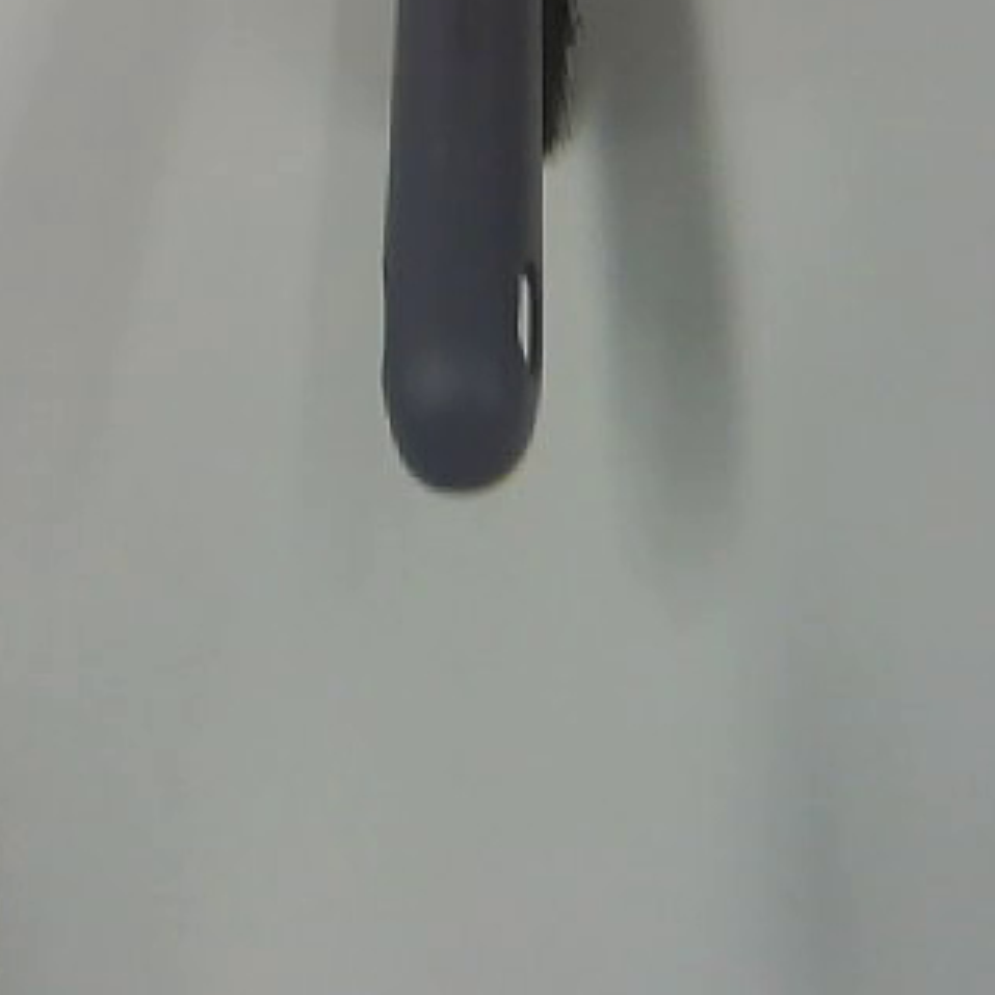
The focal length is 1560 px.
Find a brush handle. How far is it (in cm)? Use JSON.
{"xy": [460, 263], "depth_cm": 26.9}
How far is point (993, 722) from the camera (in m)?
0.373
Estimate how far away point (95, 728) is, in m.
0.395
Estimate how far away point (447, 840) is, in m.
0.378
